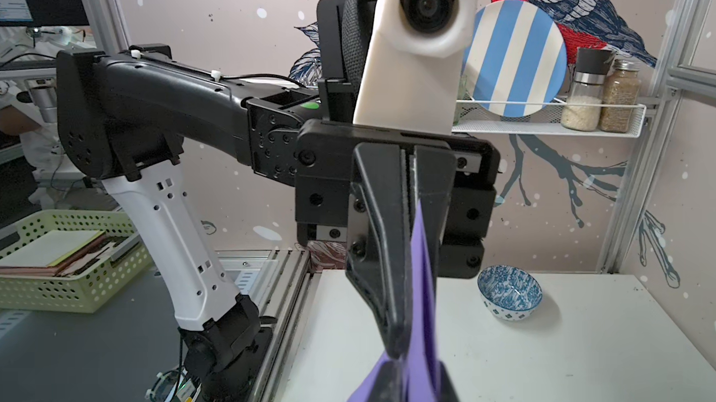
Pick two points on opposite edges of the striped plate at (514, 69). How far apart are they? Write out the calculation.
True size: about 19.9 cm
Edges: (500, 115), (532, 4)
Size in pixels = sqrt((532 - 500)^2 + (115 - 4)^2) = 116 px
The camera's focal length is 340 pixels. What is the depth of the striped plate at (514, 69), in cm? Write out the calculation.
Distance from the camera = focal length * true size / size in pixels = 340 * 19.9 / 116 = 58.3 cm
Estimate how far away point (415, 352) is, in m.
0.085
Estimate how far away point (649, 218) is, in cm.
74.2
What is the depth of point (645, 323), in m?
0.654
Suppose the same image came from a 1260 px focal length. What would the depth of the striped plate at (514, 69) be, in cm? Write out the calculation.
Distance from the camera = focal length * true size / size in pixels = 1260 * 19.9 / 116 = 216.2 cm
